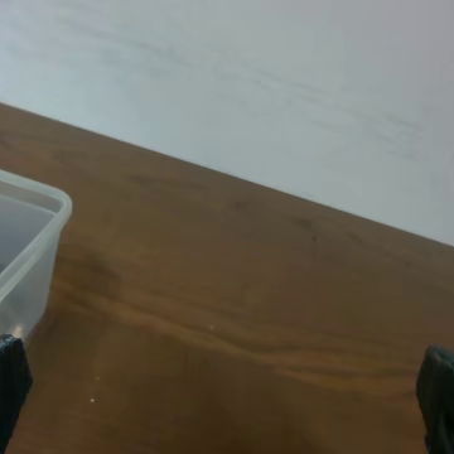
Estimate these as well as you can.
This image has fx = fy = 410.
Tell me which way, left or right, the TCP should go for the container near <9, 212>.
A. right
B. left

B

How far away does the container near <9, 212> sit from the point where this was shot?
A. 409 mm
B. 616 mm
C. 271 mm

C

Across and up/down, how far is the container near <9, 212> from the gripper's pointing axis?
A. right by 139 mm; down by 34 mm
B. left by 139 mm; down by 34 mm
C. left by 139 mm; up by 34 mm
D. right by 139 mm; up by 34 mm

B

